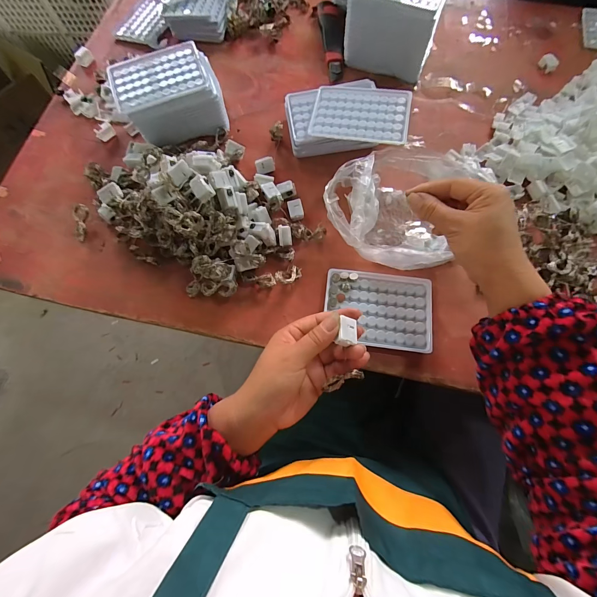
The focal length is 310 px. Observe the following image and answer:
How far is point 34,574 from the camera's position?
6.92 inches

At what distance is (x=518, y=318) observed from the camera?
0.259 m

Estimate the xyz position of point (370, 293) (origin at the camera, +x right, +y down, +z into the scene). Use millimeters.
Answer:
(90, -7, 385)

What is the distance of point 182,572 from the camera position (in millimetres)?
179

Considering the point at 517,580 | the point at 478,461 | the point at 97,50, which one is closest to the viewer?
the point at 517,580

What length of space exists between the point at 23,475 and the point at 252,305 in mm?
894

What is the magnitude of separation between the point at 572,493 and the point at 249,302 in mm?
346

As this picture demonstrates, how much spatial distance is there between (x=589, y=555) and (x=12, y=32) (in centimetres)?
162.8

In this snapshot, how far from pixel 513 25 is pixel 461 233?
550 mm

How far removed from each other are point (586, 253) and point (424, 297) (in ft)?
0.648

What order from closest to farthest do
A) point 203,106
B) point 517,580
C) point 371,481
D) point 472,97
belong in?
1. point 517,580
2. point 371,481
3. point 203,106
4. point 472,97

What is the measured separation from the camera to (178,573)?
0.583 ft

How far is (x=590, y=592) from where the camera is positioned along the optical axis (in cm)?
19.6

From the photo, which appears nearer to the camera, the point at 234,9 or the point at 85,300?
the point at 85,300

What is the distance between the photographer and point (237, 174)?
387mm

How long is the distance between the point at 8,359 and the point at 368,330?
1086 mm

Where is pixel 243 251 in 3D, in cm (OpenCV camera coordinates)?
(-6.7, -5.7, 37.4)

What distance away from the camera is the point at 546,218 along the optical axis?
384 millimetres

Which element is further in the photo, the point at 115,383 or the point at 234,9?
the point at 115,383

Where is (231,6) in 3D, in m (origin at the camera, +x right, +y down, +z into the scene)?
(-0.117, -0.512, 0.535)

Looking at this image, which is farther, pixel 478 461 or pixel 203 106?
pixel 203 106

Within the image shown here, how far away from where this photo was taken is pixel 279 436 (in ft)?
1.348

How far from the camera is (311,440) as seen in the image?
41.9 cm
